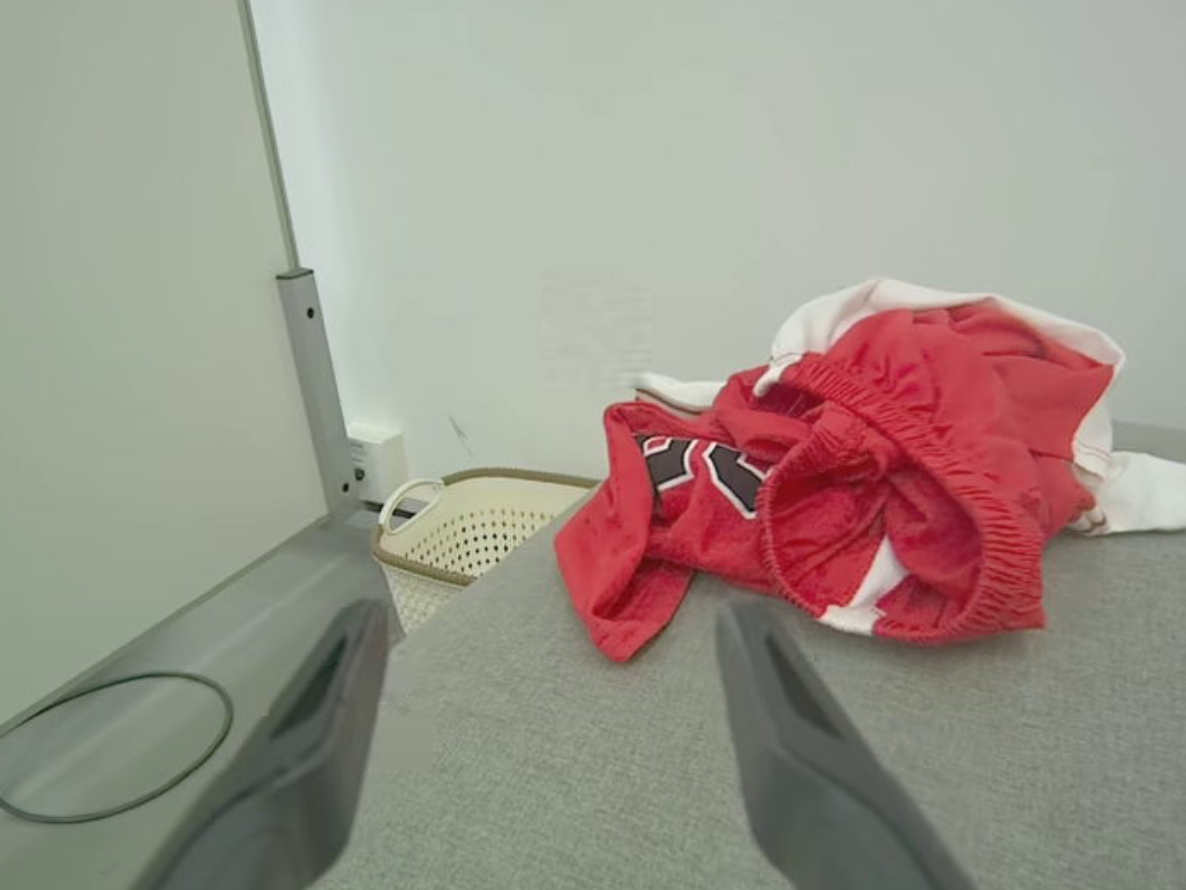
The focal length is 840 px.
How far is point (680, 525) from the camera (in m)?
0.336
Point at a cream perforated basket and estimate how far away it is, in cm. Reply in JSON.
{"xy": [493, 508], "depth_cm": 93.1}
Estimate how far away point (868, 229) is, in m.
0.652
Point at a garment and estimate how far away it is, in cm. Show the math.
Position in the image: (871, 486)
Edges: (599, 491), (1073, 463)
Size in the image = √((1073 − 599)² + (491 − 463)²) = 475 px
Real size ≈ 19.1 cm
Distance from the camera = focal length × real size ÷ size in the image = 840 × 19.1 ÷ 475 = 33.8 cm
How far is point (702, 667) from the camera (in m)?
0.304
